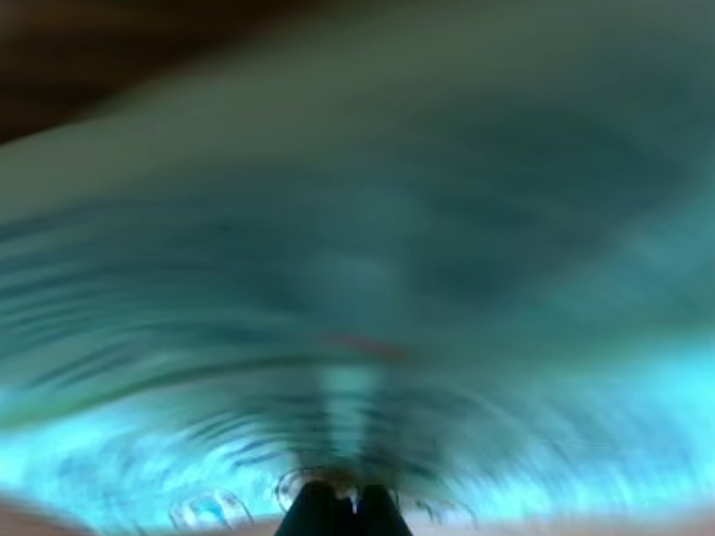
Tell me the distance from the viewpoint to point 329,315.
[A] 0.574 meters
[B] 0.094 meters
[C] 0.171 meters
[D] 0.314 meters
[B]
Tell me the distance between the camera and point 355,146.
[A] 0.028 meters
[B] 0.126 meters
[C] 0.076 meters
[D] 0.046 meters
[C]
What is the distance between the camera and point 209,506?
[A] 0.132 meters
[B] 0.195 meters
[A]
Range to point 304,213?
[A] 0.053 meters
[B] 0.082 meters
[C] 0.128 meters
[B]
Which object lies further away from the lens, point 376,391 or point 217,65?
[A] point 217,65
[B] point 376,391
[B]
Measure point 355,146 to point 329,315, straight line.
[A] 0.029 meters
[B] 0.015 meters
[A]
If I'm looking through this camera, how far away is point 52,451?
[A] 0.297 meters
[B] 0.192 meters
[C] 0.123 meters
[C]
